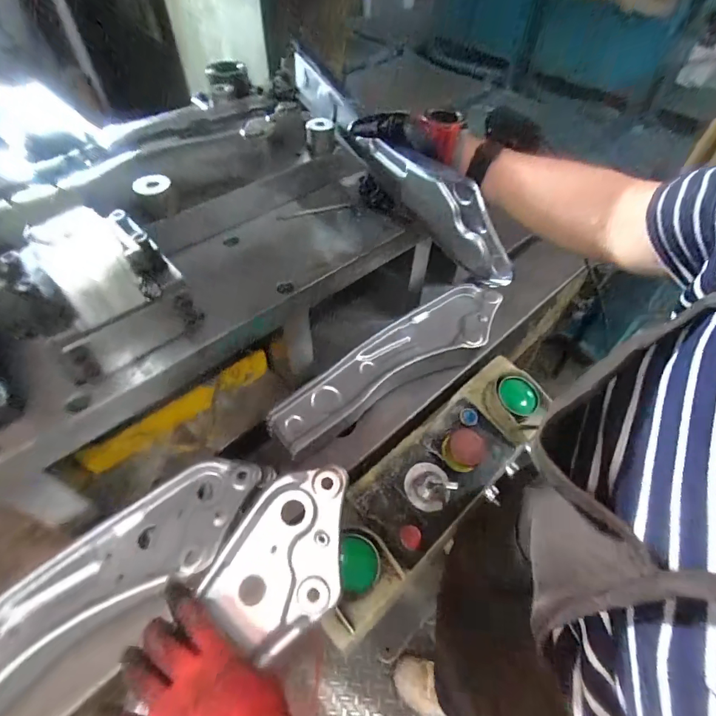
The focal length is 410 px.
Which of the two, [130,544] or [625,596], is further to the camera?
[130,544]

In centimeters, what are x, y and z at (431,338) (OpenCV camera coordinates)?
(12.4, -3.3, 68.3)

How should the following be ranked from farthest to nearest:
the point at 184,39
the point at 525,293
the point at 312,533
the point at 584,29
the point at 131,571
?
the point at 184,39, the point at 525,293, the point at 584,29, the point at 131,571, the point at 312,533

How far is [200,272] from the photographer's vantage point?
53.0 centimetres

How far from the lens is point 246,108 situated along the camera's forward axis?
66.1cm

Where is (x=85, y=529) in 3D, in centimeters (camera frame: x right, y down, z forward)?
(-31.5, 19.8, 47.1)

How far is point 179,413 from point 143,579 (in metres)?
0.210

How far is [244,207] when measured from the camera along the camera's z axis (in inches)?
21.83

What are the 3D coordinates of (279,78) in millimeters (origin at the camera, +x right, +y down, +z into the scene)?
(-141, -503, 734)

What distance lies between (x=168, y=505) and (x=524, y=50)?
2.299 feet

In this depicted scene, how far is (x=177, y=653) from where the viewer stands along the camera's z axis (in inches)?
13.07

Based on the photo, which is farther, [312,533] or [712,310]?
[312,533]

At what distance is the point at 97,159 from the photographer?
1.799 feet

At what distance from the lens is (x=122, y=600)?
43.0 cm

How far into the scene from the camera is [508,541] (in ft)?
2.467

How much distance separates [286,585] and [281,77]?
79.2cm

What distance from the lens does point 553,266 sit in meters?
0.845

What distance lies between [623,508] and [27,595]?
56.7cm

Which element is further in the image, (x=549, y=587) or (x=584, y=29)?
(x=584, y=29)

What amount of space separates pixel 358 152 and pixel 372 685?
1223 mm

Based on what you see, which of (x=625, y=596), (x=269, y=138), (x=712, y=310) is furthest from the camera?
(x=269, y=138)

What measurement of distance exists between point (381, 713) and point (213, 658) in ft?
3.147

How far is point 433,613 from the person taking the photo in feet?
3.705
